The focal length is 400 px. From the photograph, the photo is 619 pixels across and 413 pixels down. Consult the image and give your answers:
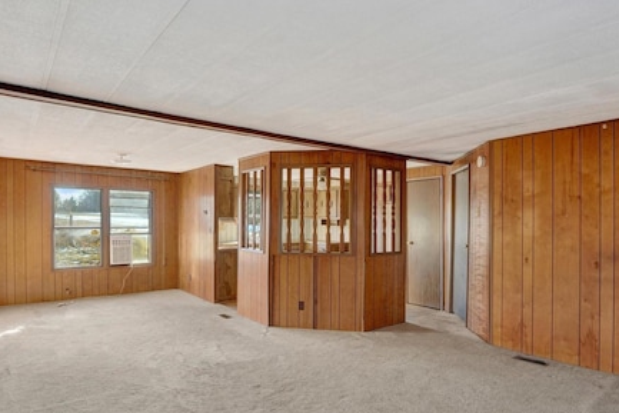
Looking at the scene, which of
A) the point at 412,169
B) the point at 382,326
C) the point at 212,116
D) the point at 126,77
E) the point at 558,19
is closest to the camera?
the point at 558,19

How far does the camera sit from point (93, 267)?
655 cm

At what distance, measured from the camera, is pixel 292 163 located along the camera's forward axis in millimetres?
5067

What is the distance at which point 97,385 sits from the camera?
306 cm

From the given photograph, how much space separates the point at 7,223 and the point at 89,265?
4.44ft

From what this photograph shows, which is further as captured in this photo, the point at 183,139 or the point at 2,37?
the point at 183,139

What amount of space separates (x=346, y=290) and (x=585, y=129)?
2.92 m

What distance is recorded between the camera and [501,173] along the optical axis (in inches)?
177

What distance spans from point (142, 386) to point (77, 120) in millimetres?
2427

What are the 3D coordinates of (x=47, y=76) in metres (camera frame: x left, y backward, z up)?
(1.61, -2.38, 0.79)

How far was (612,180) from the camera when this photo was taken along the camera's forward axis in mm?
3742

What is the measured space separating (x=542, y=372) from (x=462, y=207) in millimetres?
2458

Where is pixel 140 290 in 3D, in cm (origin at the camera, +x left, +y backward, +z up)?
(312, -709, -156)

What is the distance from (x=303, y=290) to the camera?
5.02 metres

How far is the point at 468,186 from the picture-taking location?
5.35 m

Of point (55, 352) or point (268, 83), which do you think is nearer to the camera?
point (268, 83)

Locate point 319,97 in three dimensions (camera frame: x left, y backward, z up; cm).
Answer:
(-6, -291, 77)

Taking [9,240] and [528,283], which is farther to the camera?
[9,240]

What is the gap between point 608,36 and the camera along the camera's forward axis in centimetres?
199

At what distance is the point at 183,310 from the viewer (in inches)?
227

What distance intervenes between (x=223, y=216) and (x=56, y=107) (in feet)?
12.3

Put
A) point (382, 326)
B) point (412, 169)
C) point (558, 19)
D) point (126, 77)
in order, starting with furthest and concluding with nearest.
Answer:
point (412, 169) → point (382, 326) → point (126, 77) → point (558, 19)

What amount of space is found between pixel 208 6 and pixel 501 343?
4.35 m
